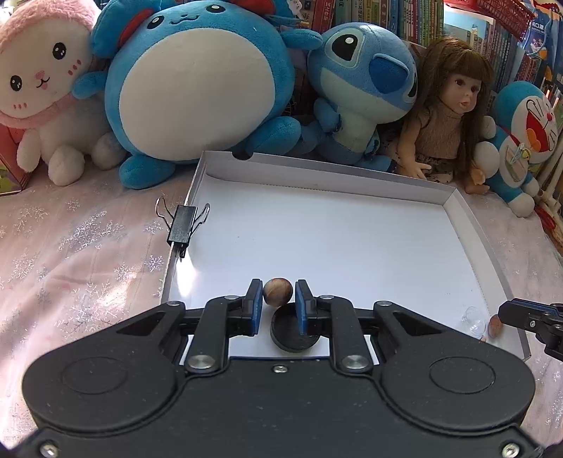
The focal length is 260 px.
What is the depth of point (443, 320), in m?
0.186
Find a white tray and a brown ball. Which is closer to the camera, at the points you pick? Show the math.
White tray: at (454, 197), depth ~ 27.4 cm
Brown ball: at (277, 291), depth ~ 15.6 cm
Depths: 15.6 < 27.4
Closer: brown ball
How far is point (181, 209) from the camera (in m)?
0.176
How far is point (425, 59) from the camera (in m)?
0.254
